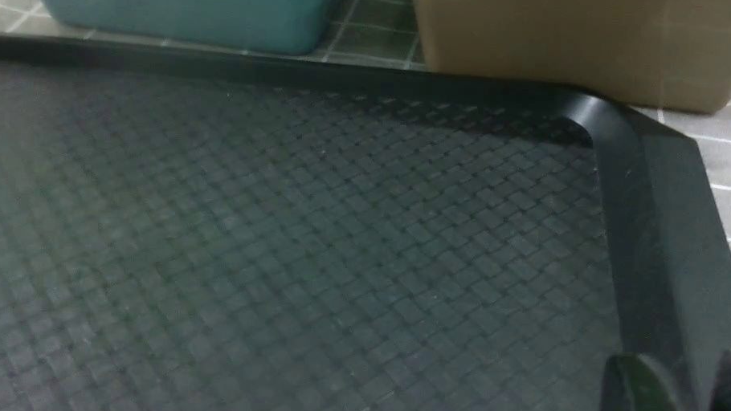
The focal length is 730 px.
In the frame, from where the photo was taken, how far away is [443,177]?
0.350 meters

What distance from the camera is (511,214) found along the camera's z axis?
1.084 feet

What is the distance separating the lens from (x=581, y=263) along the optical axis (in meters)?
0.307

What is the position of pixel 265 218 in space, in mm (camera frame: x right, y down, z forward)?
(-44, 6, 329)

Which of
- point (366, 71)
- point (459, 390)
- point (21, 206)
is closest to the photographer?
point (459, 390)

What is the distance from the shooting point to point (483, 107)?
39.2 centimetres

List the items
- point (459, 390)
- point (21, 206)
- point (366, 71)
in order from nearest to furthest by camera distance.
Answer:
point (459, 390) → point (21, 206) → point (366, 71)

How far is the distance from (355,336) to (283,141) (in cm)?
13.1

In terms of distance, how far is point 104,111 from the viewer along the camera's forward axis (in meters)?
0.392

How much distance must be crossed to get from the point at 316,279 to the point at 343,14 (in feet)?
0.803

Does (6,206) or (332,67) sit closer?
(6,206)

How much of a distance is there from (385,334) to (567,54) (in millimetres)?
183

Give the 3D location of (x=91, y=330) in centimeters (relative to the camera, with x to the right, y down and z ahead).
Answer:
(-10.3, 4.7, 28.4)

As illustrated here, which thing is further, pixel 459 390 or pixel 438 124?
pixel 438 124

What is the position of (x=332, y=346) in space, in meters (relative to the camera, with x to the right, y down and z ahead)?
(-0.012, 0.053, 0.276)

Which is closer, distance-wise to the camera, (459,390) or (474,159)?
(459,390)

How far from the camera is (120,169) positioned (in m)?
0.356

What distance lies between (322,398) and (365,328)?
3.4 centimetres

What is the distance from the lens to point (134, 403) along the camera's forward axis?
0.260m

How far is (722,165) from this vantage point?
0.354m

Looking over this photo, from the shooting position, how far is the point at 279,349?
27.5cm

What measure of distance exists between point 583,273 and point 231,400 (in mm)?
151

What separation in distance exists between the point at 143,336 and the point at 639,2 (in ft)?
0.855
